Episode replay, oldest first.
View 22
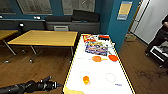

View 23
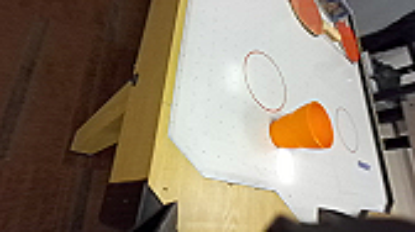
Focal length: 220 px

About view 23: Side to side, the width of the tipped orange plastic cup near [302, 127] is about 62 mm.
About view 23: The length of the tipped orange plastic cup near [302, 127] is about 100 mm.
